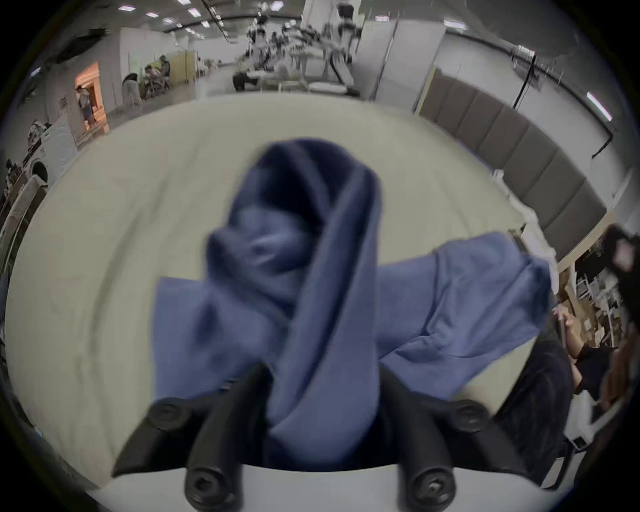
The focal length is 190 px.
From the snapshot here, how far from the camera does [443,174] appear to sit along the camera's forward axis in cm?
30.9

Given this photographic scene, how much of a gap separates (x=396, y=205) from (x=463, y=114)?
0.97 m

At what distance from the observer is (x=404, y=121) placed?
19.21 inches

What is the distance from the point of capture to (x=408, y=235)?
0.623 feet

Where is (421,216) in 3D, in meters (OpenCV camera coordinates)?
(0.125, -0.049, 0.213)

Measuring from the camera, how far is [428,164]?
12.47 inches

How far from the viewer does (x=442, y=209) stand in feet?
0.76

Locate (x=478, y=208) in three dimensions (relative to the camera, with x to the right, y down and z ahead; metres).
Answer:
(0.300, -0.090, 0.274)

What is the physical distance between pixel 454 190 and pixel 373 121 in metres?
0.28

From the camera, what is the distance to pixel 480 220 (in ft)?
0.82

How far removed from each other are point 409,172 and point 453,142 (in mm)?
526

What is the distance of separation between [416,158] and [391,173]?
12.7 centimetres

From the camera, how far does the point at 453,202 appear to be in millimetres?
256

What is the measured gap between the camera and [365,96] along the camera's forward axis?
2.55 meters

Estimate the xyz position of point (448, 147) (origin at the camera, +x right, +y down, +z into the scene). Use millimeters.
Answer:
(406, -342, 452)

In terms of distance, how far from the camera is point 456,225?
22.3 cm

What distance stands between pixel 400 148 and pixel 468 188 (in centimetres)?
16.9
